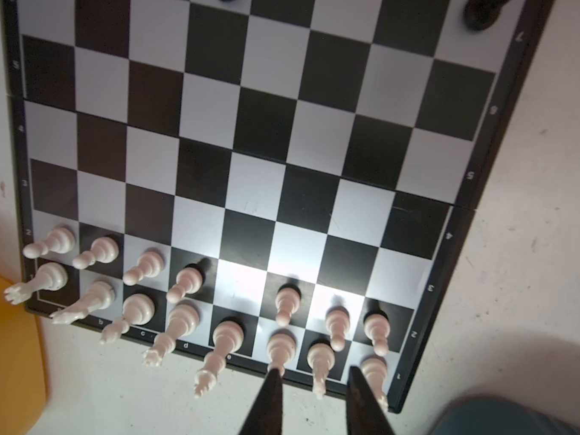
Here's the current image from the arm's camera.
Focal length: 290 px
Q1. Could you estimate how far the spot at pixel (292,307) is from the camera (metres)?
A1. I'd estimate 0.174 metres.

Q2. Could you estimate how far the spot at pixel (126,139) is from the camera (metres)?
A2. I'd estimate 0.176 metres.

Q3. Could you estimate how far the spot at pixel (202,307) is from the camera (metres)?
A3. I'd estimate 0.196 metres.

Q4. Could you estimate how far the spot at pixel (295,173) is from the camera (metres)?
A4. I'd estimate 0.164 metres.

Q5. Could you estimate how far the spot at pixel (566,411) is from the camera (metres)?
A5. I'd estimate 0.189 metres.

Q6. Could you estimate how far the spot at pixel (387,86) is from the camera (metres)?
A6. I'd estimate 0.145 metres.

